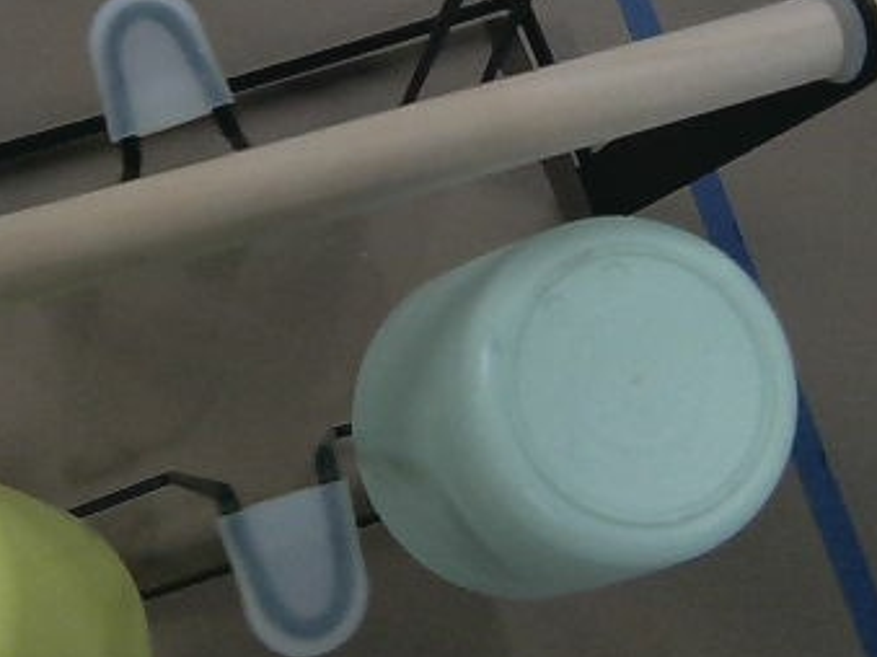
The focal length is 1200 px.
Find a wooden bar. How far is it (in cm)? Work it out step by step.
Location: (244, 192)
Endpoints: (175, 170), (198, 253)
Size in pixels = sqrt((198 - 175)^2 + (253 - 170)^2) = 86 px
Real size: about 1.3 cm
Depth = focal length * real size / size in pixels = 1200 * 1.3 / 86 = 18.1 cm
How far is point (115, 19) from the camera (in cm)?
20.3
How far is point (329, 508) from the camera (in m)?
0.192
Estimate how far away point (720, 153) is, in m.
0.248
